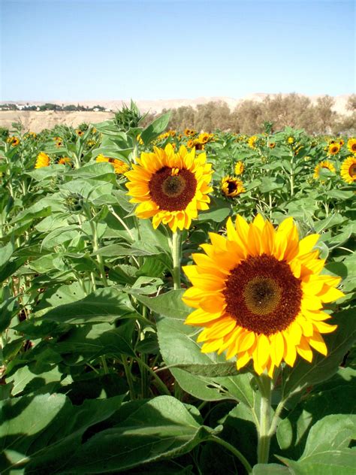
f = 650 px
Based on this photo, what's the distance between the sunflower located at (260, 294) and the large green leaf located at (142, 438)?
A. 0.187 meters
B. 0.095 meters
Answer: A
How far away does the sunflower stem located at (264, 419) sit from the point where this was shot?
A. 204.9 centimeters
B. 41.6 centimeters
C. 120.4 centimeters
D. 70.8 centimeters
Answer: D
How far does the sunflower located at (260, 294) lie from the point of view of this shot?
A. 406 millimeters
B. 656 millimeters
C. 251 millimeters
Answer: B
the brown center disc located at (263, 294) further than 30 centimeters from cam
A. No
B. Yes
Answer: B
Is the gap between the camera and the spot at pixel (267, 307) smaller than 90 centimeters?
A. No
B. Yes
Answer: B
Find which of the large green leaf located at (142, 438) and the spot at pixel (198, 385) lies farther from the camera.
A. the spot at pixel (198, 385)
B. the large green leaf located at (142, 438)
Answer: A
